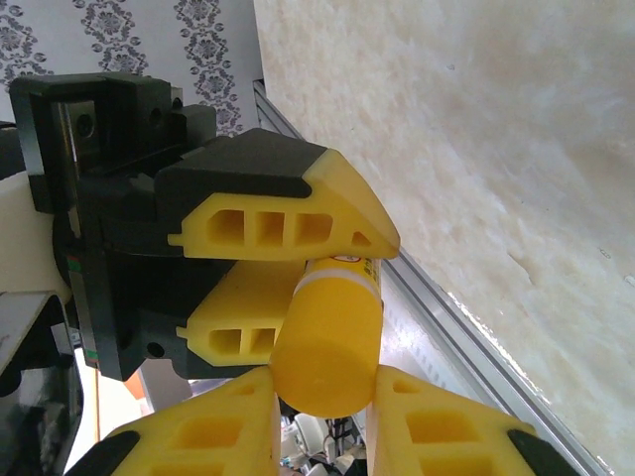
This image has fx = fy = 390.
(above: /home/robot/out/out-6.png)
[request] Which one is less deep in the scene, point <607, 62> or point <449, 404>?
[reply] point <449, 404>
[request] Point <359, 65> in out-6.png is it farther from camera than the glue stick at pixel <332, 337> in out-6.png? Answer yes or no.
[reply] yes
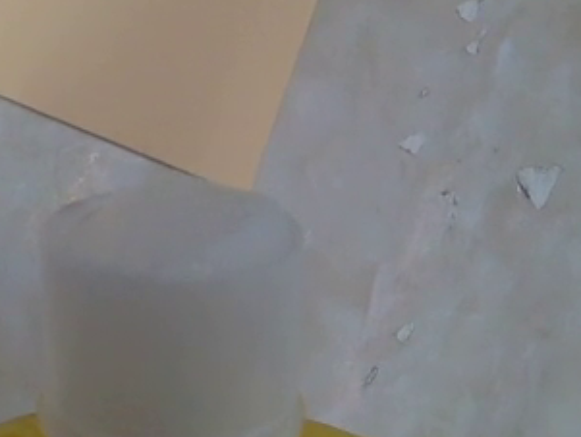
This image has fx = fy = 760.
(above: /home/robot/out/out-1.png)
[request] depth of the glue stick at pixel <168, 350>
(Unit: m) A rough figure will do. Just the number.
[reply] 0.06
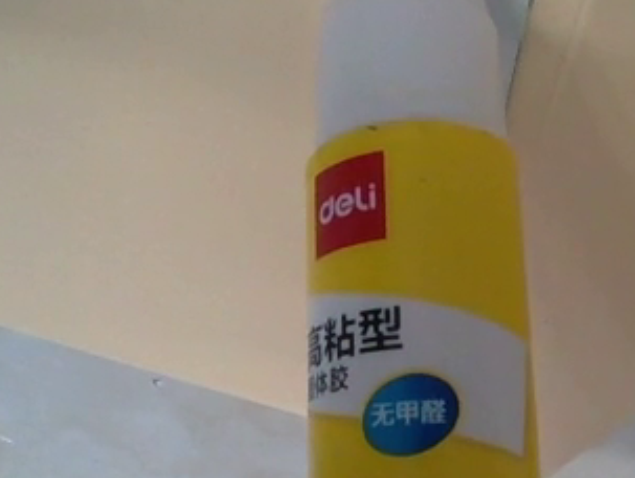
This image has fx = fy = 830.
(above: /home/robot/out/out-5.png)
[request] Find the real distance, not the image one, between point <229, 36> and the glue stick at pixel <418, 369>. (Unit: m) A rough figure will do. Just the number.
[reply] 0.06
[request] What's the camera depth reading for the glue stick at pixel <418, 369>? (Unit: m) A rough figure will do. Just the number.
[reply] 0.08
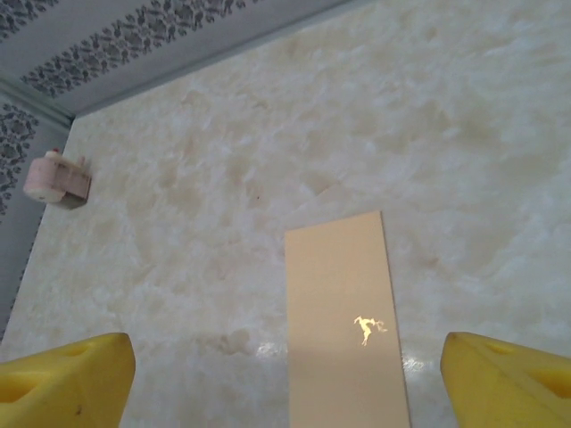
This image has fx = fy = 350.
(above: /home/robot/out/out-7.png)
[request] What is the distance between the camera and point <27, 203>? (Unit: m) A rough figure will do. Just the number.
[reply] 0.74
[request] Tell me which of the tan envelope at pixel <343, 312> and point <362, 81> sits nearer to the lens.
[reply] tan envelope at pixel <343, 312>
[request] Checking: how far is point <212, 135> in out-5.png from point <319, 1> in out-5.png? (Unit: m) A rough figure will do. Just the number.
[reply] 0.03
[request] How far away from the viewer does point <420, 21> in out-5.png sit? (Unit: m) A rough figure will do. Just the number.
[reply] 0.09
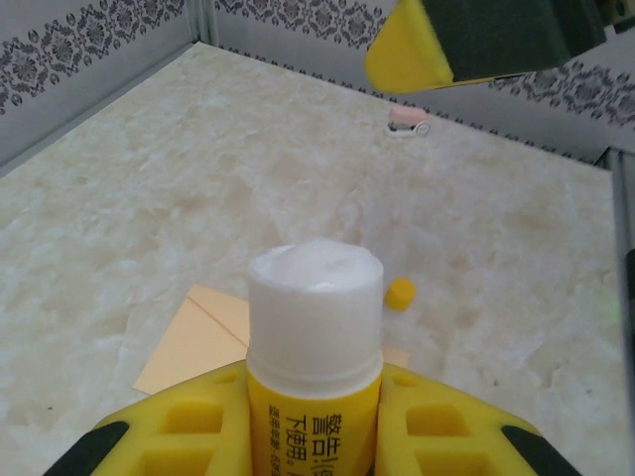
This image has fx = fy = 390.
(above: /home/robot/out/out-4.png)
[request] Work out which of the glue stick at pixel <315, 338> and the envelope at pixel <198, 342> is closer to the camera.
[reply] glue stick
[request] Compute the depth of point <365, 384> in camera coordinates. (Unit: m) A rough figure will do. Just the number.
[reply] 0.07
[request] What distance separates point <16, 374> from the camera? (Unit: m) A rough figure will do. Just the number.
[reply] 0.33
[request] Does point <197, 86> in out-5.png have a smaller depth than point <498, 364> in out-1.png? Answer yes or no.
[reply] yes
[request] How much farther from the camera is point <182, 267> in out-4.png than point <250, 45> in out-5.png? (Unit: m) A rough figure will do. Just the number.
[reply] 0.28
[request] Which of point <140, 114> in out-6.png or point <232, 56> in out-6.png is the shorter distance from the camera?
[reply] point <140, 114> in out-6.png
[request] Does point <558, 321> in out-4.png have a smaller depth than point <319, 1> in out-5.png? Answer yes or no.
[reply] no
